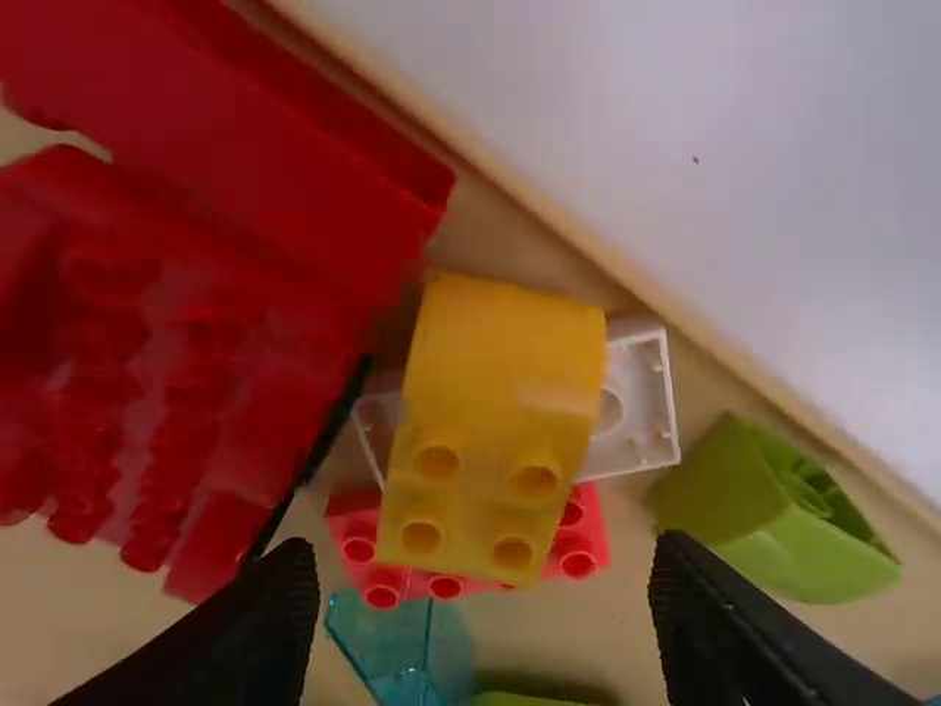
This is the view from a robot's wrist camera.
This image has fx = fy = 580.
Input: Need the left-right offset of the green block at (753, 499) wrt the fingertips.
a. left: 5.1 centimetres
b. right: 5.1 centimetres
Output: b
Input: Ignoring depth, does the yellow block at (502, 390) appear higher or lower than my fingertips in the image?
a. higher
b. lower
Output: a
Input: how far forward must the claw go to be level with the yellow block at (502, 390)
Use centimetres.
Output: 0.9 centimetres.
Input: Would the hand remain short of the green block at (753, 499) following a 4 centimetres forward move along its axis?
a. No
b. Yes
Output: a
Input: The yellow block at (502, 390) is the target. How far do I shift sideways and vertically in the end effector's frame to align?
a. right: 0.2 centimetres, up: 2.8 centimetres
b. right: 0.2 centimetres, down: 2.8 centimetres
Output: a
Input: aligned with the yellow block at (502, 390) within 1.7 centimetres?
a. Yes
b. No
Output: b
